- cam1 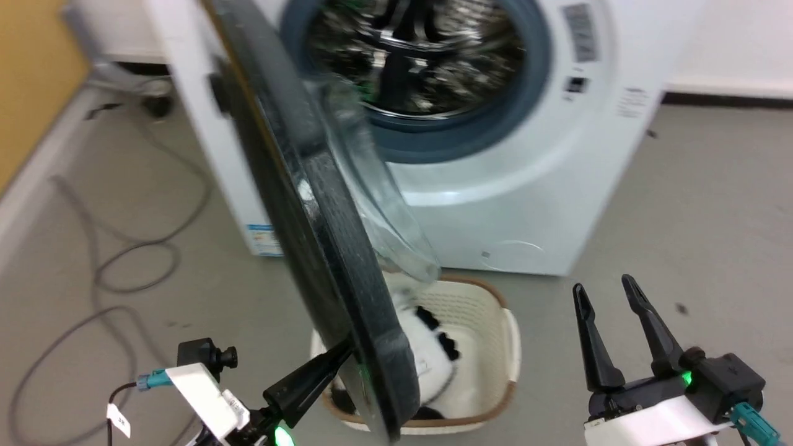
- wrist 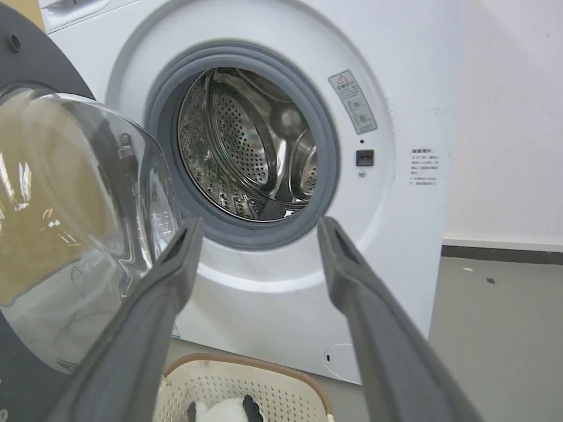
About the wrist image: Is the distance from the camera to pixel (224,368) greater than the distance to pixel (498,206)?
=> no
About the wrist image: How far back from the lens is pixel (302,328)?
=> Estimated at 55 centimeters.
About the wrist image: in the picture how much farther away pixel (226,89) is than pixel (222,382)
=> About 27 centimeters.
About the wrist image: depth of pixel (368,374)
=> 7 centimeters, roughly.
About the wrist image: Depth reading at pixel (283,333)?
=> Around 57 centimeters.
